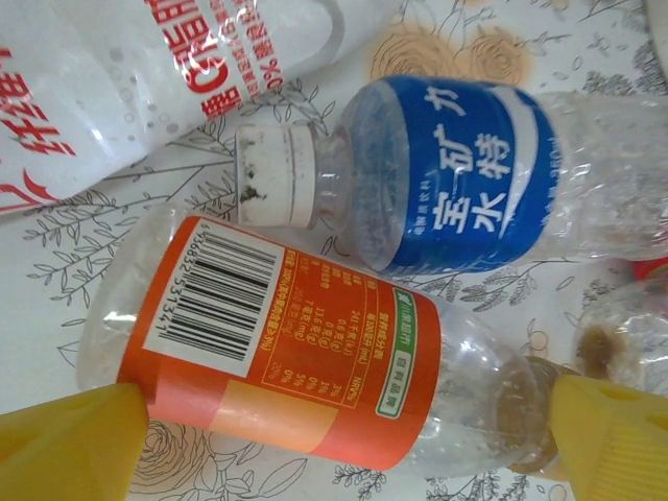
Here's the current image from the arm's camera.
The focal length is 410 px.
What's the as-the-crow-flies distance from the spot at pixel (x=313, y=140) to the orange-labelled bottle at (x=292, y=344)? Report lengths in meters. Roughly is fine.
About 0.06 meters.
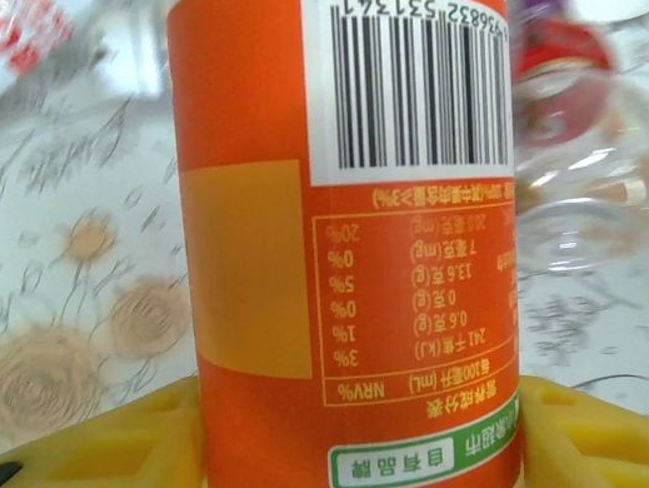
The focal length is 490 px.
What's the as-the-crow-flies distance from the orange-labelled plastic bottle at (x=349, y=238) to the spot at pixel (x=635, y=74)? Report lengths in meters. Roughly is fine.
About 0.29 meters.
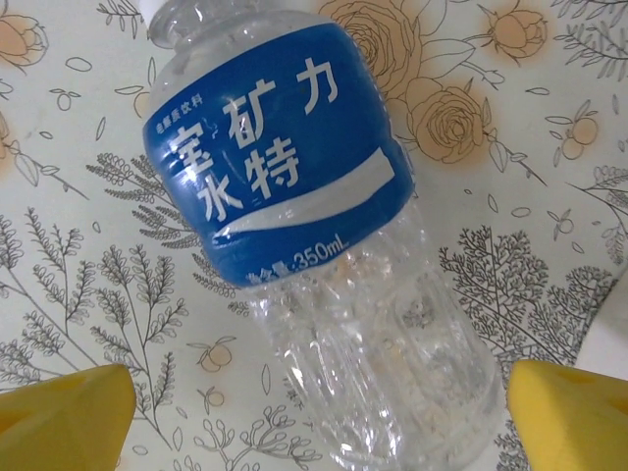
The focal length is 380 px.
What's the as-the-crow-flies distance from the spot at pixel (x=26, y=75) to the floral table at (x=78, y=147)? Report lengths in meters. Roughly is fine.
About 0.03 meters.
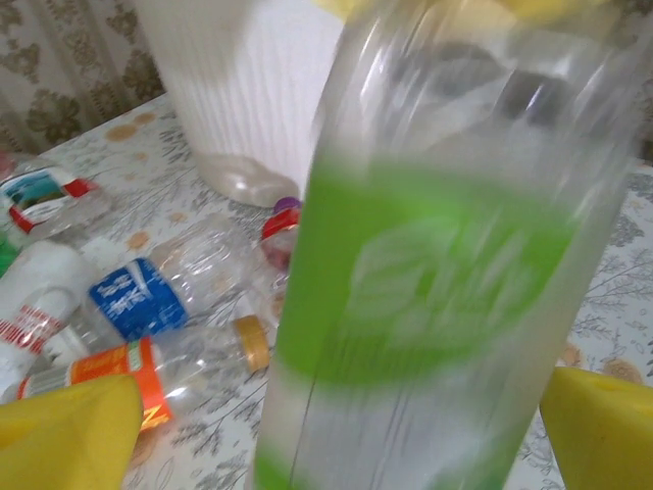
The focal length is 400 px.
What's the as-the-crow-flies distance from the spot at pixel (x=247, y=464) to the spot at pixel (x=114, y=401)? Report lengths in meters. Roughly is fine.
About 0.21 meters.
